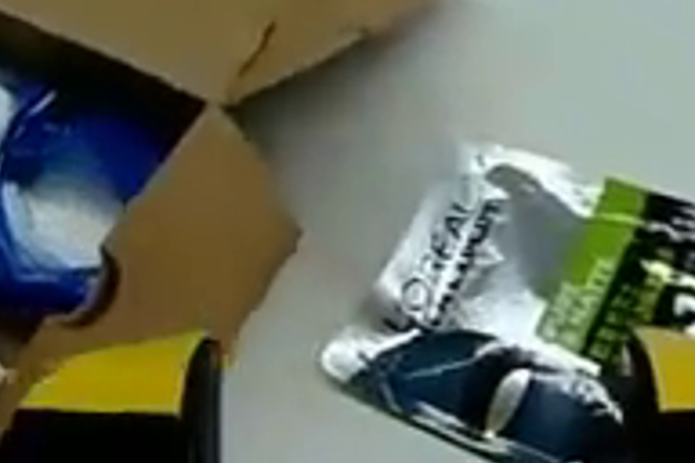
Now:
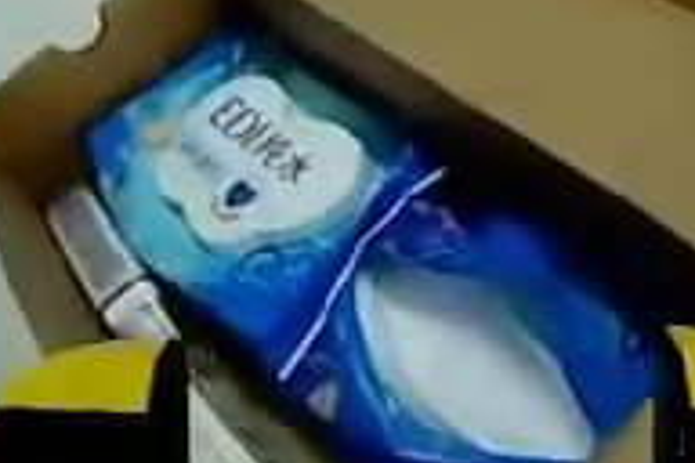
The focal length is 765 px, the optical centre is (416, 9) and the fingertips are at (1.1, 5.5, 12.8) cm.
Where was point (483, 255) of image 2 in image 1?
[78, 143]
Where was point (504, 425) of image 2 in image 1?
[86, 247]
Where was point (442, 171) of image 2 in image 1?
[53, 94]
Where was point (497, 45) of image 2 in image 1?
out of view
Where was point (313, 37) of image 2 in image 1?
out of view
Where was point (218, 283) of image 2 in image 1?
out of view
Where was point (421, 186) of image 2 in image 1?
[39, 107]
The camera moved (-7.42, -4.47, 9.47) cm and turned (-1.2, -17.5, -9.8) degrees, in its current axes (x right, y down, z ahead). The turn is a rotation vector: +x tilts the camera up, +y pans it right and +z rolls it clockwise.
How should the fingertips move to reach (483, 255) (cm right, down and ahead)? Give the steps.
Same point in image 1: (78, 143)
Lens distortion: significant, but it mostly cancels in the depth
With the camera's turn undone = (78, 143) rotated by (1.2, 17.5, 9.8) degrees = (316, 81)
Shift in y = 81 − 255 = -174 px
Pixels from centre = 81 − 9 = 72 px
Depth = (focal length × move down − pixels from centre × move ahead) / shift = (765 × (-4.47) − 72 × 9.47) / (-174) = (-3419.55 − 681.84) / (-174) = -4101.39 / (-174) = 23.6 cm
Right of the camera ≈ 2.1 cm
Down from the camera ≈ 7.9 cm
From the fingertips = (right, down, depth) − fingertips = (2.1, 7.9, 23.6) − (1.1, 5.5, 12.8) = (1.0, 2.4, 10.8) cm
Would the fingertips close on that exact spot? no
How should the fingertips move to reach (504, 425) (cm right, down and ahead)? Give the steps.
Same point in image 1: (86, 247)
Lens distortion: too large to triangulate
Depth by eye ≈ 18.2 cm
Right of the camera ≈ 2.4 cm
Down from the camera ≈ 11.1 cm
From the fingertips = (right, down, depth) − fingertips = (2.4, 11.1, 18.2) − (1.1, 5.5, 12.8) = (1.3, 5.6, 5.4) cm
Would the fingertips close on that exact spot? no
